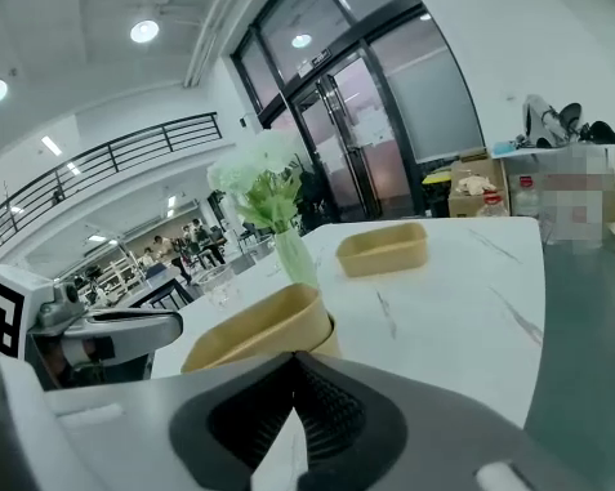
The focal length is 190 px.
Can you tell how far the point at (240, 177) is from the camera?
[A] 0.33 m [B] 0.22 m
[B] 0.22 m
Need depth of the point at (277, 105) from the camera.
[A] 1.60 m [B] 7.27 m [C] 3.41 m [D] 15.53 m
[C] 3.41 m
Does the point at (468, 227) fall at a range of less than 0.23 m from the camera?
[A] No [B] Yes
[A] No
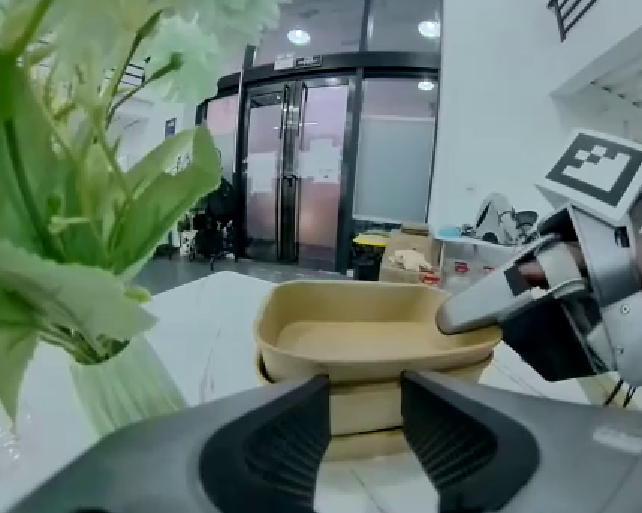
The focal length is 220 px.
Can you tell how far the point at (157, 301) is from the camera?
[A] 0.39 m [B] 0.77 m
[A] 0.39 m
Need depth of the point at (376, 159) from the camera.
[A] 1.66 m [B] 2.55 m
[B] 2.55 m
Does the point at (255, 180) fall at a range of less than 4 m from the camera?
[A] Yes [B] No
[A] Yes
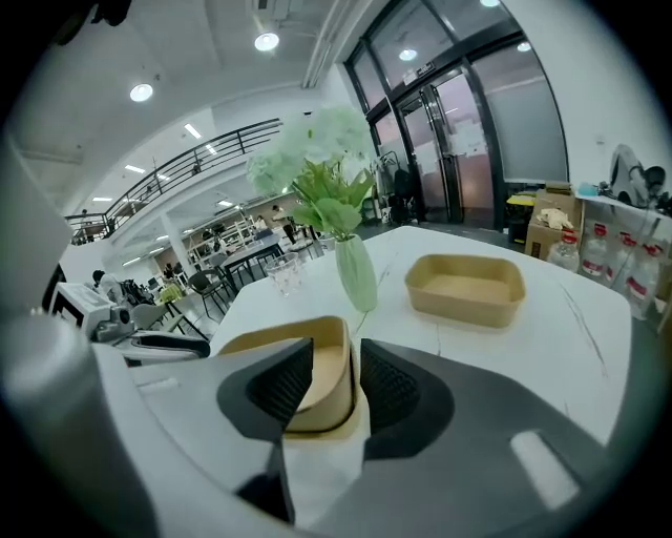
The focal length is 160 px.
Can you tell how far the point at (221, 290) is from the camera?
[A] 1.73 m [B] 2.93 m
[B] 2.93 m
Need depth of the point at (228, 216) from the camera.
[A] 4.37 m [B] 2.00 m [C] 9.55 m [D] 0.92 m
[A] 4.37 m
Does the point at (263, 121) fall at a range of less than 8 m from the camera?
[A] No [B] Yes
[B] Yes
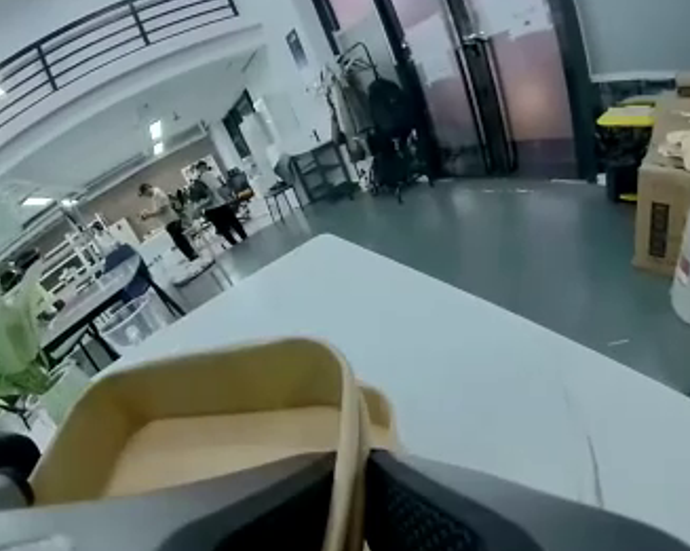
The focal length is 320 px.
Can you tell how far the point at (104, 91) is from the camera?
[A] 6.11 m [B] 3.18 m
[B] 3.18 m
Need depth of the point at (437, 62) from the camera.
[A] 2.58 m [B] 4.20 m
[A] 2.58 m
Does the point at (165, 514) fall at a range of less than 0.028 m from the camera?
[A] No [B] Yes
[A] No
